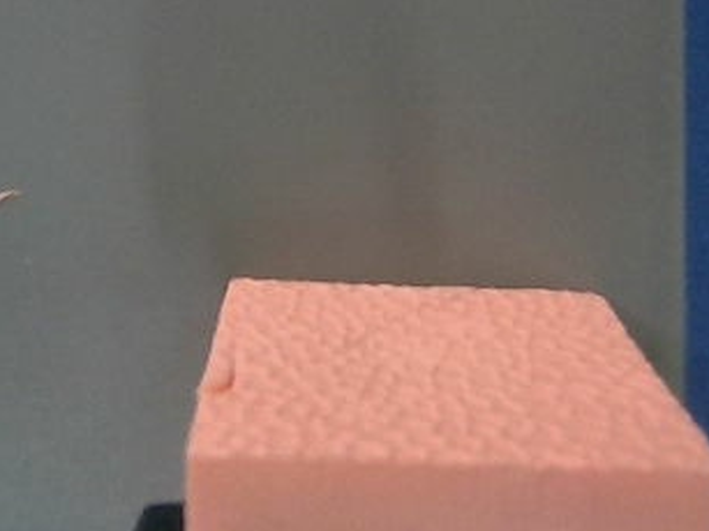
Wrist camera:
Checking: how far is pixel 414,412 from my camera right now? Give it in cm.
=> 12.6
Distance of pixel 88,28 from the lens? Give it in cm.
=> 15.8
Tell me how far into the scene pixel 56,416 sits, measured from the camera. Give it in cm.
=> 17.6
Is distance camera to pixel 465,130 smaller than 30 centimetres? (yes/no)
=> Yes
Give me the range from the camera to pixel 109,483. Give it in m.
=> 0.180
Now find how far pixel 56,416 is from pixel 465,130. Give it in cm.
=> 8.1
